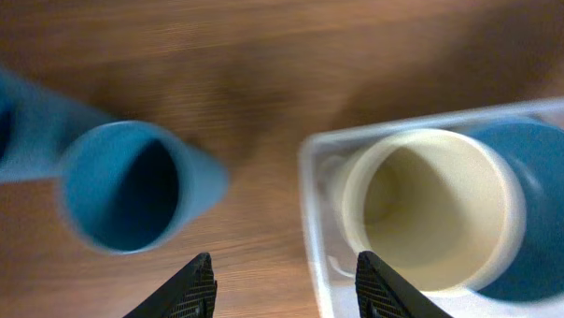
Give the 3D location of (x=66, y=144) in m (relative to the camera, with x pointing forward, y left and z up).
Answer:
(0.268, 0.189, 0.013)

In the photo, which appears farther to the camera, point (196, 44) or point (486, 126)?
point (196, 44)

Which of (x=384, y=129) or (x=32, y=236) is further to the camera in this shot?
(x=32, y=236)

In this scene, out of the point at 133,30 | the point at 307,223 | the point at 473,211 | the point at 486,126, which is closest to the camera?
the point at 473,211

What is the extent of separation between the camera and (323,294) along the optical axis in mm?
363

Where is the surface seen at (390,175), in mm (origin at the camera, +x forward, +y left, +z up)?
(345, -125, -19)

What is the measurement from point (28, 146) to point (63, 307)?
0.256 meters

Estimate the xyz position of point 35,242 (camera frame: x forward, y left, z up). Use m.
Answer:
(0.384, 0.309, -0.105)

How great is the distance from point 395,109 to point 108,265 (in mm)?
403

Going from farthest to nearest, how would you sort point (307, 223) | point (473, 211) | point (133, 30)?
point (133, 30) → point (307, 223) → point (473, 211)

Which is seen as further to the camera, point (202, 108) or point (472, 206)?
point (202, 108)

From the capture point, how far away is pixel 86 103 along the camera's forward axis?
0.390 m

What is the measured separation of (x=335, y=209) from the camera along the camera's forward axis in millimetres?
366

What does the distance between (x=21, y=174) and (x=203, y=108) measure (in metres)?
0.193

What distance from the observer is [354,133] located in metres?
0.272

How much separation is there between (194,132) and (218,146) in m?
0.035

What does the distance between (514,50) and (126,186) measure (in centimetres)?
46.8

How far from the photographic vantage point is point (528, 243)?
0.311 metres

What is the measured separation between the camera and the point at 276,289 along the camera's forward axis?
14.41 inches

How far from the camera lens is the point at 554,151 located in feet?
0.926

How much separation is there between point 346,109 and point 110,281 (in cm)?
36.1

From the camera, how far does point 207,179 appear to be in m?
0.277

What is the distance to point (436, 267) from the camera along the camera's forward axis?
0.182 m
